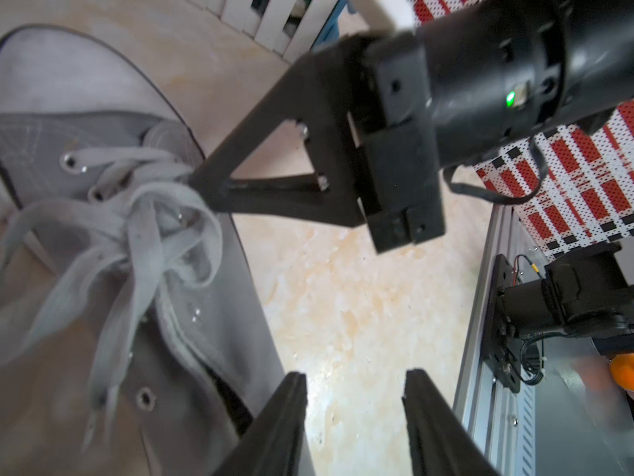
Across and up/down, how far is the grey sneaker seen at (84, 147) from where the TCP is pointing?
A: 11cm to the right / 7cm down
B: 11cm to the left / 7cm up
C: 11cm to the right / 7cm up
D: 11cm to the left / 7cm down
B
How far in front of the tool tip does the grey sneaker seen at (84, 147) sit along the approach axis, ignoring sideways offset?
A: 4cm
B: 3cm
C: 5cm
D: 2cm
C
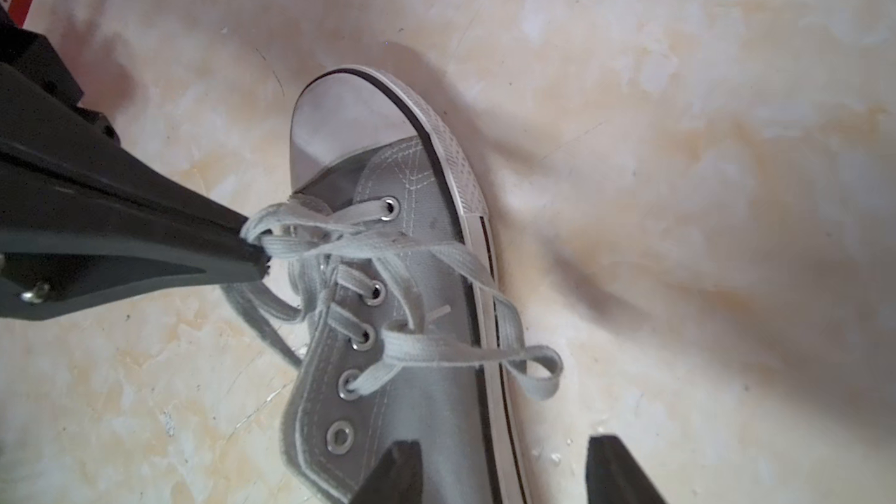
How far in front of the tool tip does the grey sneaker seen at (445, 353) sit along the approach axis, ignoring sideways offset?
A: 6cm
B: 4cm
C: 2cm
A
